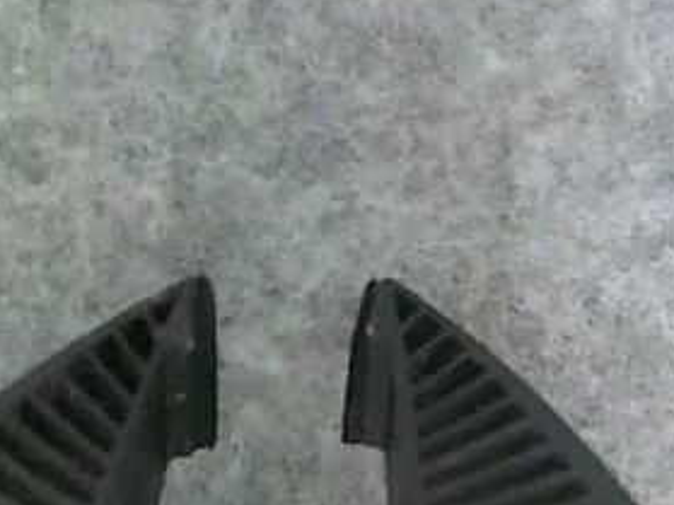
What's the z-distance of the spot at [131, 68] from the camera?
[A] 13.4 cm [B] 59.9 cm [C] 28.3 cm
A
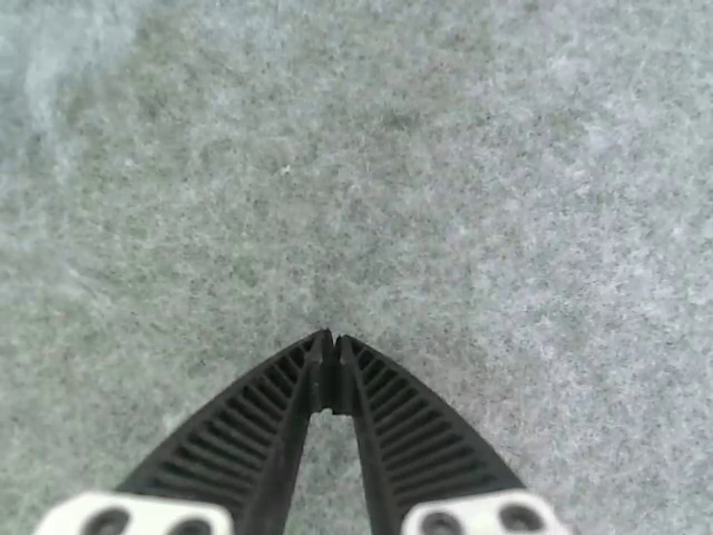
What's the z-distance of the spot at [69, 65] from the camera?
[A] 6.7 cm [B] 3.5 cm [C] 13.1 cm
C
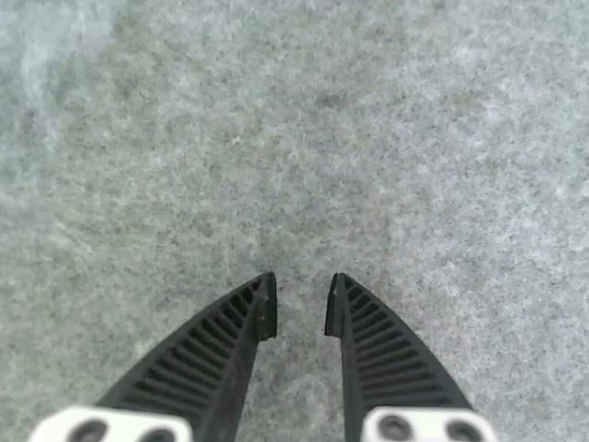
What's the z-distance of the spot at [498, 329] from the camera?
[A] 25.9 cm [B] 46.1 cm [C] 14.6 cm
C
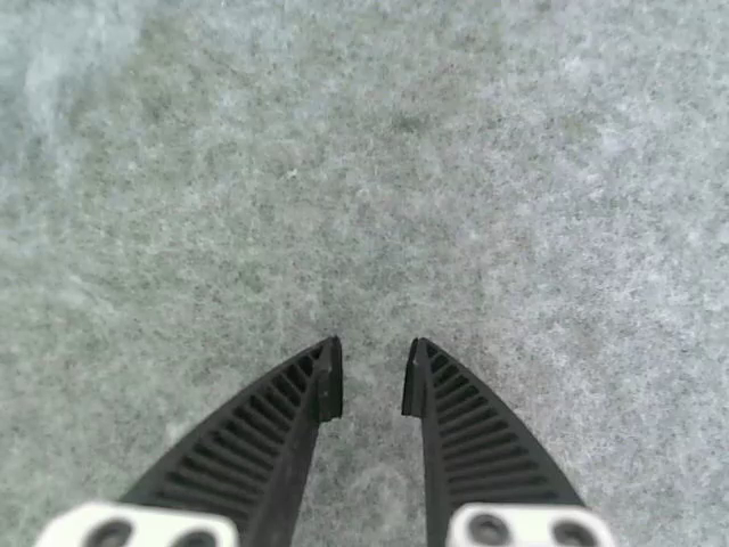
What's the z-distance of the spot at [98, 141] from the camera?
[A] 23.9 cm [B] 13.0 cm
B
